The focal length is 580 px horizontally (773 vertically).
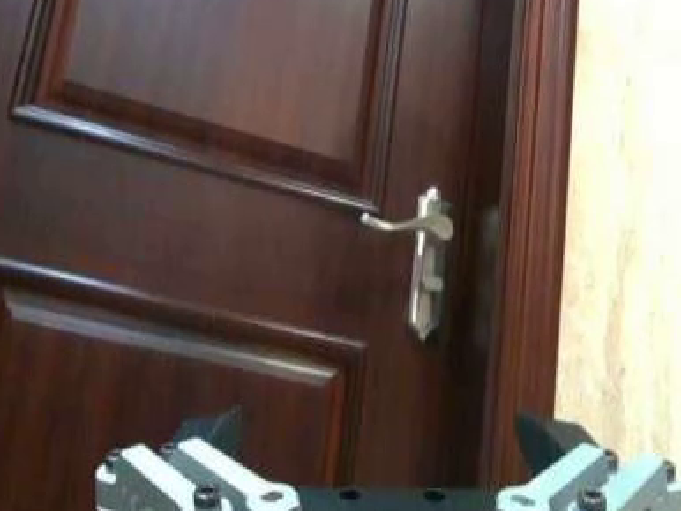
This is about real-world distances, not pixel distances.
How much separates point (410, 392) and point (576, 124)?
316 mm

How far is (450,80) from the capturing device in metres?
0.761

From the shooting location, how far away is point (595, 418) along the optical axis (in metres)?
0.645

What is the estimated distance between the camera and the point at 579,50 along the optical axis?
2.302 ft

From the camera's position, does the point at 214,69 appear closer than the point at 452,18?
Yes

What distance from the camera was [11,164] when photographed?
0.639 m

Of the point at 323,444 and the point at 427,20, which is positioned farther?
the point at 427,20

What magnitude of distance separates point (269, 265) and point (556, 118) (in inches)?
14.21

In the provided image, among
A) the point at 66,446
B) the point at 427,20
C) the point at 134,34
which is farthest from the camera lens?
the point at 427,20

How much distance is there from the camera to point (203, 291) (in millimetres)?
669

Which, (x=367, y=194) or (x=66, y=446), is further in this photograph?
(x=367, y=194)

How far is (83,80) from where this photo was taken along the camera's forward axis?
66.4 cm

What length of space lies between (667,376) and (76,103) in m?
0.732

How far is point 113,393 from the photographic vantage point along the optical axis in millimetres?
639

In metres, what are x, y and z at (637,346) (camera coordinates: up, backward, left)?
(-0.080, -0.665, -0.350)

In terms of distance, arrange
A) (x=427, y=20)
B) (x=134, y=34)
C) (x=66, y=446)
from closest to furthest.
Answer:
(x=66, y=446) < (x=134, y=34) < (x=427, y=20)

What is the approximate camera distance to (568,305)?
0.652 m

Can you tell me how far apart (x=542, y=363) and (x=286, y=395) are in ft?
0.955

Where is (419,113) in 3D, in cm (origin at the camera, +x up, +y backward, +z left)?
(14.1, -74.7, -10.4)

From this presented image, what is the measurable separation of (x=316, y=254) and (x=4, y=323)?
1.142 ft

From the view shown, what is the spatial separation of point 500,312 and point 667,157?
0.282 m

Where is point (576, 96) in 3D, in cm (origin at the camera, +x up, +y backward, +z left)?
(14.6, -68.1, -28.6)

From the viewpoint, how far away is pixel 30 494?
2.009 ft
